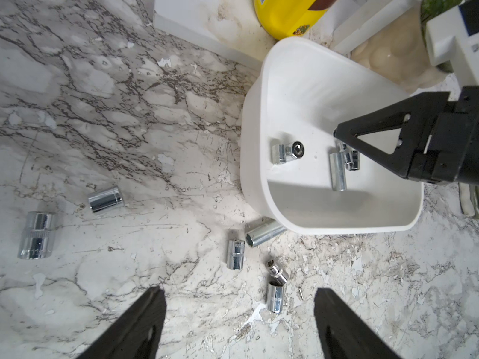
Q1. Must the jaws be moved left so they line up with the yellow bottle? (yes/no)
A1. No.

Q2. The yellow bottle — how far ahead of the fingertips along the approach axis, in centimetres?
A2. About 18.4 cm.

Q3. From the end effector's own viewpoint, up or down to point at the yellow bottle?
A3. Up.

